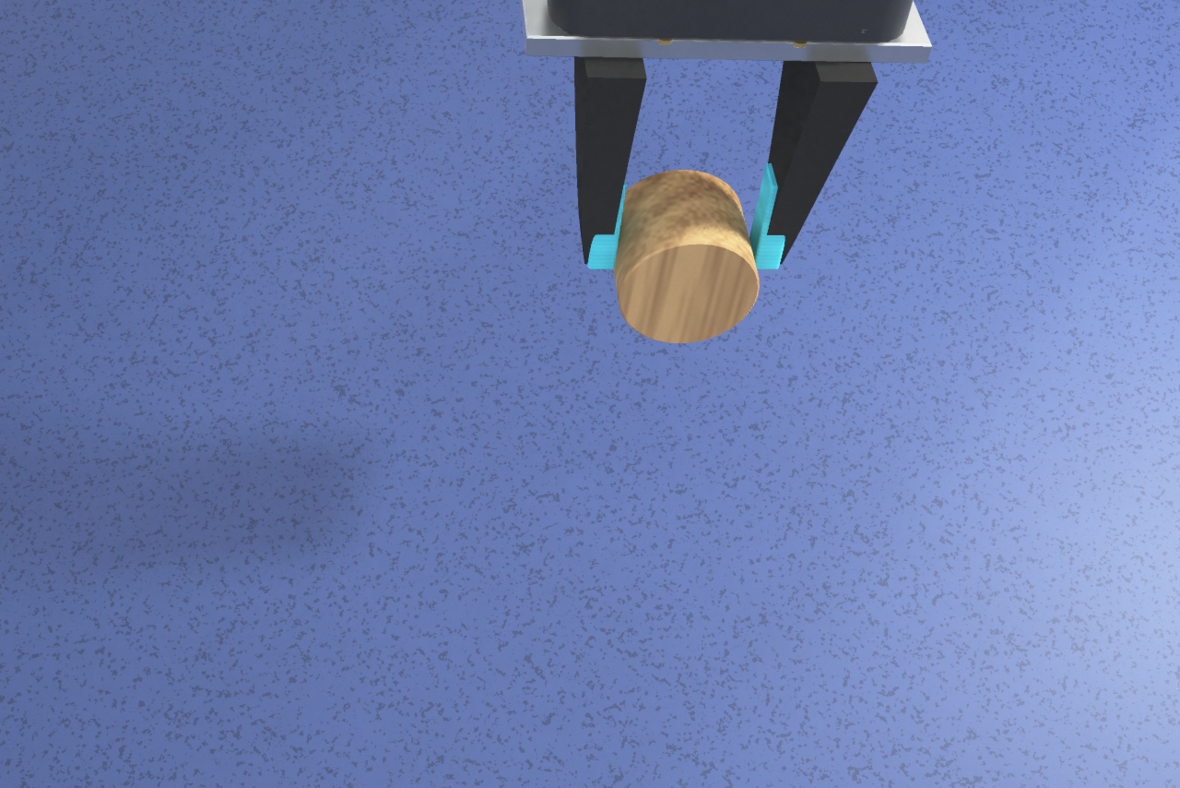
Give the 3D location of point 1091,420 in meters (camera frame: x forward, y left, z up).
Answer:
(0.550, -0.178, -0.009)

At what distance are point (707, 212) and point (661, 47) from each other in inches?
2.57

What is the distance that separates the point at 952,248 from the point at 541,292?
15.6cm

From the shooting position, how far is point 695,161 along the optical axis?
0.60m

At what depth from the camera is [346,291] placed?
0.57m

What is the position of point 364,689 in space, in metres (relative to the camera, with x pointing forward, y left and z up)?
(0.496, 0.072, -0.094)

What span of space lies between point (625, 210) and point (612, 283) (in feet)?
0.42

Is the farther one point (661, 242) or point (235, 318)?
point (235, 318)

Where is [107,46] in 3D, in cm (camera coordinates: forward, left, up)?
(62.6, 19.5, 14.0)

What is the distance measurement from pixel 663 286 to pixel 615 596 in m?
0.12

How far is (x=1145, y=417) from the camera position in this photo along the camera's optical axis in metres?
0.55

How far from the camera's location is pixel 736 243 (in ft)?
1.42

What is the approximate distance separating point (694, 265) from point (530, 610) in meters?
0.14

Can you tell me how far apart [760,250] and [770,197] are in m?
0.02

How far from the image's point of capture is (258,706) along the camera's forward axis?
1.617ft

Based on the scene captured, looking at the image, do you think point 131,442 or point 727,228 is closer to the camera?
point 727,228

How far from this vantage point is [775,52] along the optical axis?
1.270 feet

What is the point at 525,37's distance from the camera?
37.9cm

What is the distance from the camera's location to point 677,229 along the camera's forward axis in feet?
1.41

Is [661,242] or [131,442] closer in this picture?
[661,242]

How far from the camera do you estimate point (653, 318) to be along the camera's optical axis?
447mm
